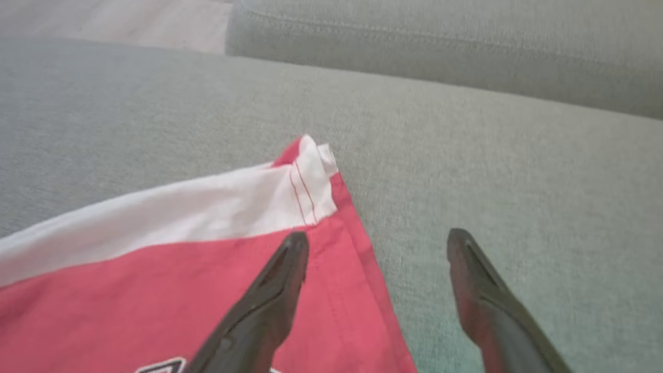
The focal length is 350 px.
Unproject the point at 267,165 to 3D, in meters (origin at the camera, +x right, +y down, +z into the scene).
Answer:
(-0.033, -0.010, 0.184)

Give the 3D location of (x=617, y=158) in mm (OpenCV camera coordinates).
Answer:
(180, -19, 198)

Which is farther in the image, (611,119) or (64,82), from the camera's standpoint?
(64,82)

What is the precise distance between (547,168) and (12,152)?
31.5 centimetres

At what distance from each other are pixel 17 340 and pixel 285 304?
119 millimetres

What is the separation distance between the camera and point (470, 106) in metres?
0.238

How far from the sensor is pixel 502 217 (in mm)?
169

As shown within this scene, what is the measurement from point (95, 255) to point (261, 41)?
12.54 inches

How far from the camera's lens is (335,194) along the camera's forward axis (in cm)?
16.8

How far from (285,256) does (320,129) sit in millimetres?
135

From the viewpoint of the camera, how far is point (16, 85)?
0.268 metres

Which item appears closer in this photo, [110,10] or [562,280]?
[562,280]

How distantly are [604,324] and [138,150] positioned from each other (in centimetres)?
25.6

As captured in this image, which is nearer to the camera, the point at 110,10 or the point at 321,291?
the point at 321,291

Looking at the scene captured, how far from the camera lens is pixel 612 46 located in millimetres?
324

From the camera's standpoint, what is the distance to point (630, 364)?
12.2cm

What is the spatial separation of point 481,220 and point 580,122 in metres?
0.128

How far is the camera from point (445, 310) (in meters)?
0.141

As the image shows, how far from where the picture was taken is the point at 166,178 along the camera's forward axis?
195 mm

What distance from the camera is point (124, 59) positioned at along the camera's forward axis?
0.287 metres

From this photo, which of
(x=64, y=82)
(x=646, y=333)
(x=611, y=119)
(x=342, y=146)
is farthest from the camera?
(x=64, y=82)

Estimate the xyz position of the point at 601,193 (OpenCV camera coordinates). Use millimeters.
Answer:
(153, 3, 178)

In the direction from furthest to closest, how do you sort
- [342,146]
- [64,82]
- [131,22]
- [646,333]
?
[131,22]
[64,82]
[342,146]
[646,333]
